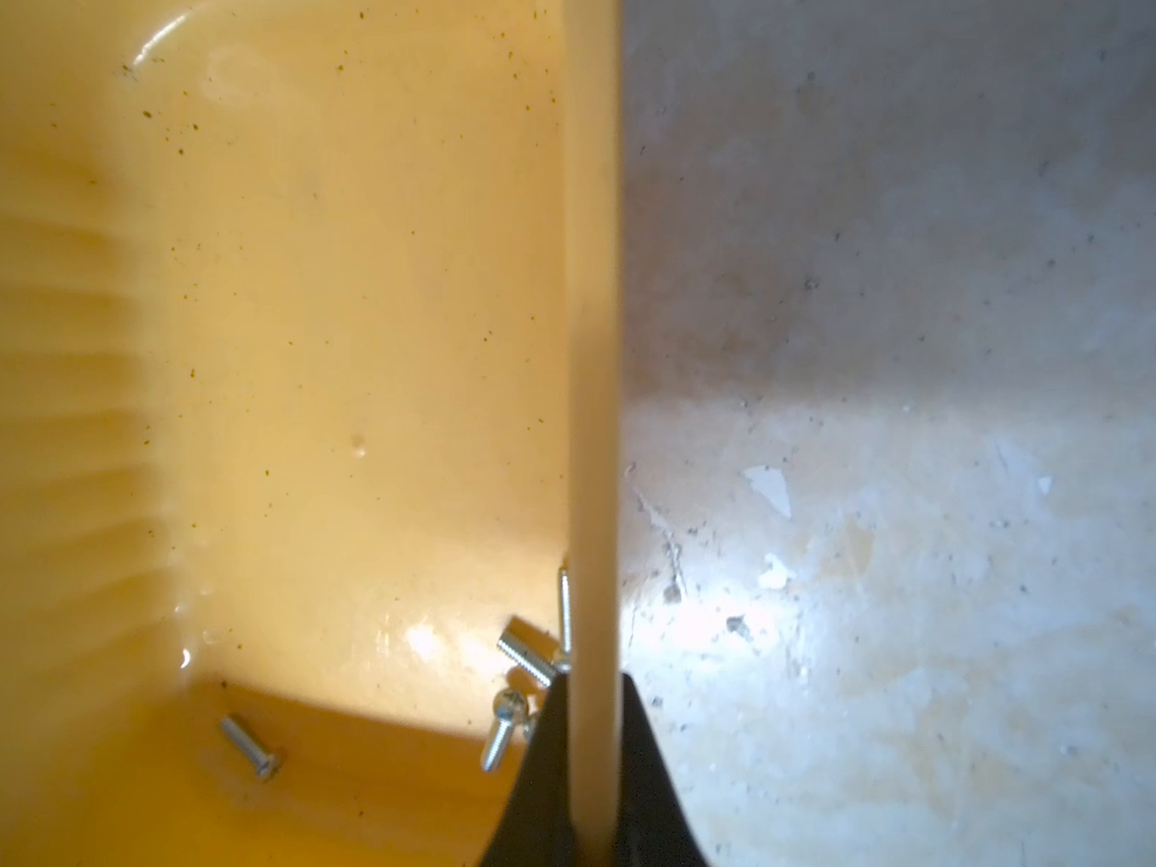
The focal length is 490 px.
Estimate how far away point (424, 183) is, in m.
0.153
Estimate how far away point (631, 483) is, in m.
0.173
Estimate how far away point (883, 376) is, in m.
0.151
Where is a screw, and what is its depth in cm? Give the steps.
Position in the image: (266, 760)
Opposite edges: (221, 719), (275, 773)
Apparent size = sqrt((275 - 221)^2 + (773 - 719)^2) = 76 px
Real size ≈ 2.9 cm
Distance from the camera = focal length * real size / apparent size = 490 * 2.9 / 76 = 18.7 cm
